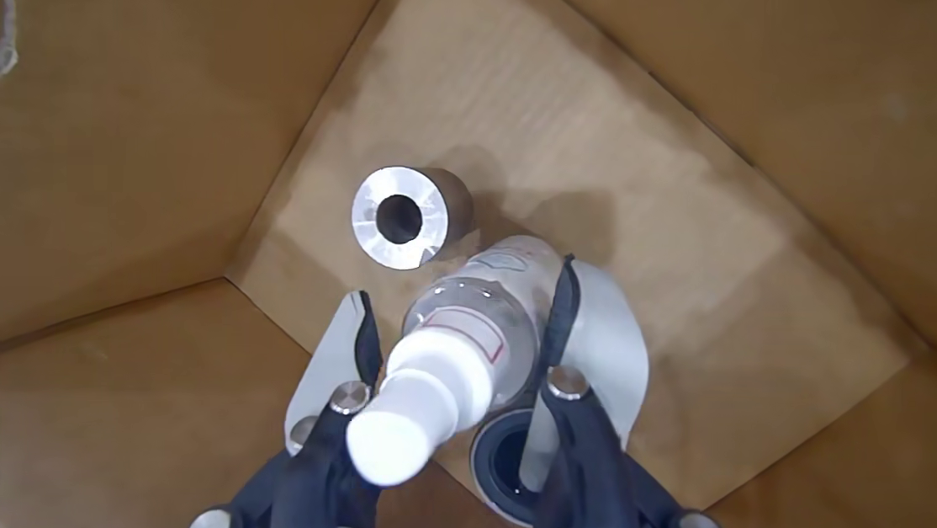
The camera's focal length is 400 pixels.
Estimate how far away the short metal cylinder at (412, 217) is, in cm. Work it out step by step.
True size ≈ 3.6 cm
Edge pixels: (412, 168), (412, 268)
Size in the image = 268 − 168 = 100 px
Distance from the camera = focal length × true size ÷ size in the image = 400 × 3.6 ÷ 100 = 14.4 cm
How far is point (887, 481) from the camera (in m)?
0.139
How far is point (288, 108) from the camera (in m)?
0.180
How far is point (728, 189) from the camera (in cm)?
16.3
